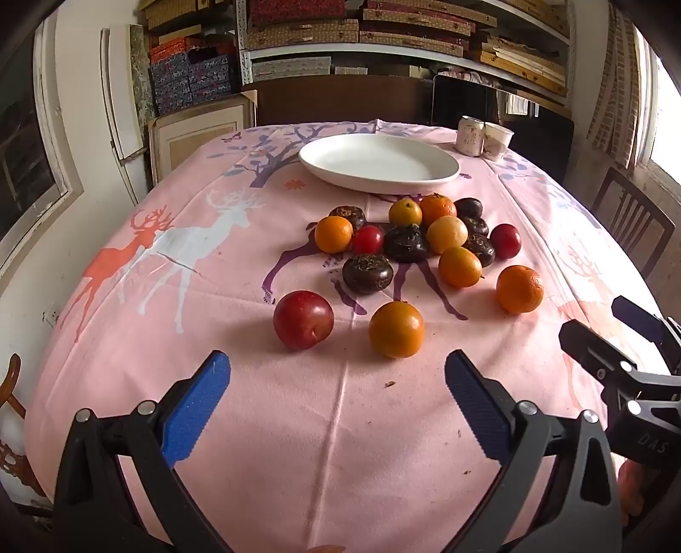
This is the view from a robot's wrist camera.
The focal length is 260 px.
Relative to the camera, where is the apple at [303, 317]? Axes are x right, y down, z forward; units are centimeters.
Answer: (-2.1, 2.3, 16.2)
